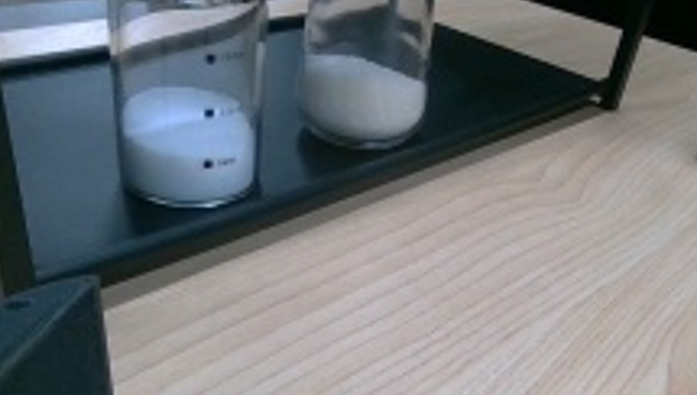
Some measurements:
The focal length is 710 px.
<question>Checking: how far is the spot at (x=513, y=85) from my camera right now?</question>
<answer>555 millimeters</answer>
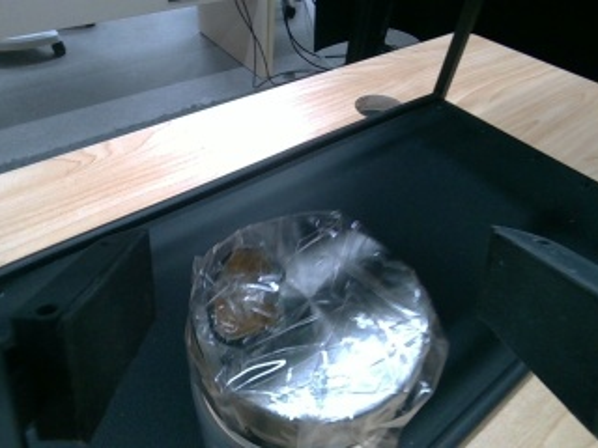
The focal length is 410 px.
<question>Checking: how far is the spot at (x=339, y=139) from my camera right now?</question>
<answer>410 millimeters</answer>
